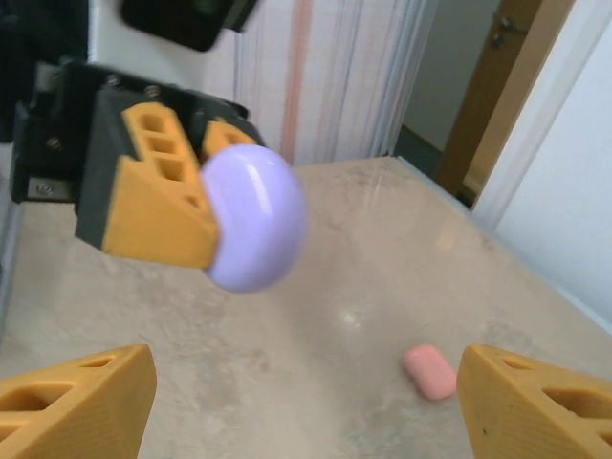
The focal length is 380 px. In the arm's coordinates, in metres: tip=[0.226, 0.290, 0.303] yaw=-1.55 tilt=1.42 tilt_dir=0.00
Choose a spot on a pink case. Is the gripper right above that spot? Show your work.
Pink case: pixel (430, 371)
Spot straight below the gripper: below the picture
Error right in the picture: about 0.167 m
Error up in the picture: about 0.189 m
Picture right, in the arm's axes = (cos(yaw), sin(yaw)) = (cos(-1.55), sin(-1.55)) = (0.021, -1.000)
Picture up, in the arm's axes = (-sin(yaw), cos(yaw)) = (1.000, 0.021)
Move = error right * picture right + error up * picture up = 0.167 * (0.021, -1.000) + 0.189 * (1.000, 0.021) = (0.193, -0.163) m
New position = tip + move = (0.226, 0.290) + (0.193, -0.163) = (0.419, 0.127) m
Distance to move = sqrt(0.193^2 + (-0.163)^2) = 0.253 m
Lined up (within 0.02 m)? 0.253 >= 0.02, so no
